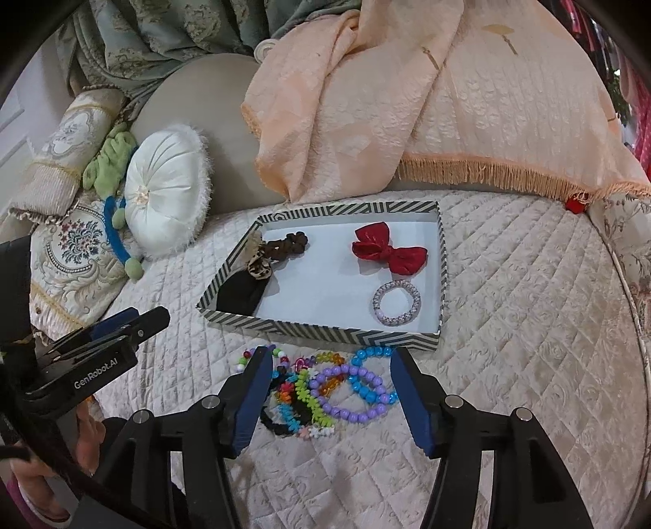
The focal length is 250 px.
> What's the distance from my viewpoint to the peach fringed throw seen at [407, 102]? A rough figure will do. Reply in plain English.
About 12 in.
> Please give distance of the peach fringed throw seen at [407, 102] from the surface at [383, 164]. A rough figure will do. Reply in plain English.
It comes to 5 in.
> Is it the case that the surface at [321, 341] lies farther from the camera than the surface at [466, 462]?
Yes.
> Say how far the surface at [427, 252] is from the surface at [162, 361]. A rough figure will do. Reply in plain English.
Roughly 17 in in a straight line.
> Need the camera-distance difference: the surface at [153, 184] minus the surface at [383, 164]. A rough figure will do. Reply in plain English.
The gap is 4 in.
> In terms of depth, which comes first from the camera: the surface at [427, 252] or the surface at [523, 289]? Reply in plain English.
Going with the surface at [523, 289].
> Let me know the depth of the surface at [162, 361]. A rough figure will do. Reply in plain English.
I'd say 13 in.
